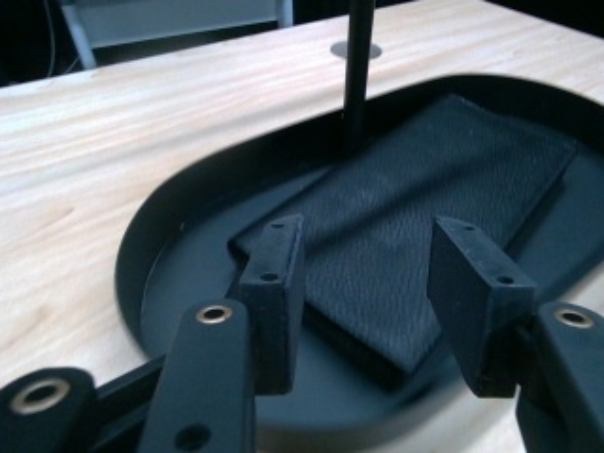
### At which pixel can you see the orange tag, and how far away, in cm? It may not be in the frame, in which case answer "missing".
missing

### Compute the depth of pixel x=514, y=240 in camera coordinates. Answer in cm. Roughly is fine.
19 cm

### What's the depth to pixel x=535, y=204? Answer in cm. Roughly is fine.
20 cm

